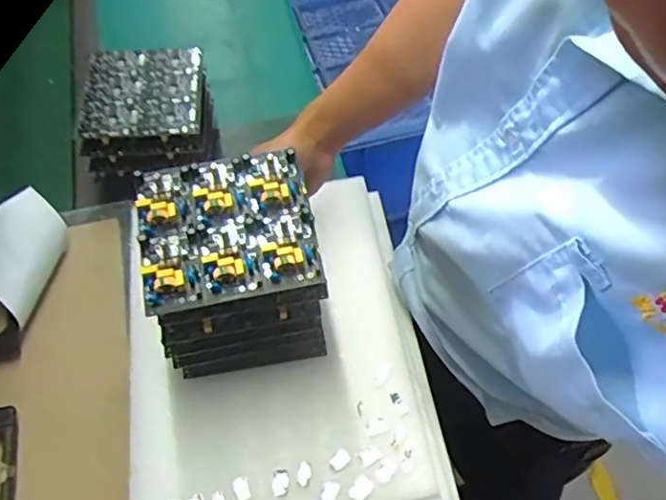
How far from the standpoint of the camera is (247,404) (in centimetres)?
56.4

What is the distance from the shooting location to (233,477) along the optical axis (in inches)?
20.88

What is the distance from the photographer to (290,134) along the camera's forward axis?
0.581 meters

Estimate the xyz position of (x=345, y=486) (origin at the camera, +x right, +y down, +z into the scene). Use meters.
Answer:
(0.011, 0.206, 0.530)

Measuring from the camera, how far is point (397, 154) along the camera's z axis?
0.736 m

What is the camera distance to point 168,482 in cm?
52.4

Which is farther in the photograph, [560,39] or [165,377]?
[165,377]

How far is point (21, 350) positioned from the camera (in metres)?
0.616

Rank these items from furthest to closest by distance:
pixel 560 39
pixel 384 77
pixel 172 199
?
pixel 384 77
pixel 172 199
pixel 560 39

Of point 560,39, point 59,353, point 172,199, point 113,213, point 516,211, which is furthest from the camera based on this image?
point 113,213

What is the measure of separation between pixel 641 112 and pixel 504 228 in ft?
0.339

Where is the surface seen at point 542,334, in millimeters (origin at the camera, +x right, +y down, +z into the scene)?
(106, 43, 305)

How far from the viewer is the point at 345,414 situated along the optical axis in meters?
0.562

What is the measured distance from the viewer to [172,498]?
0.520 m

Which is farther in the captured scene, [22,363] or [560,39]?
[22,363]

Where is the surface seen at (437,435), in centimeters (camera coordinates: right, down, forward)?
(9.5, 16.9, 55.2)

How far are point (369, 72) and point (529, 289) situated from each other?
30.7 centimetres

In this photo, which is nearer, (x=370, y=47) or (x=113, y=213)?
(x=370, y=47)

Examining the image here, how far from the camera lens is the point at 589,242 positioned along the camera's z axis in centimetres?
26.4

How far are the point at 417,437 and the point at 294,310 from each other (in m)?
0.166

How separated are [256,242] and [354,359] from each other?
169mm

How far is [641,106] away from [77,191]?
2.035ft

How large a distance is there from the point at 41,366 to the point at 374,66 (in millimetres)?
452
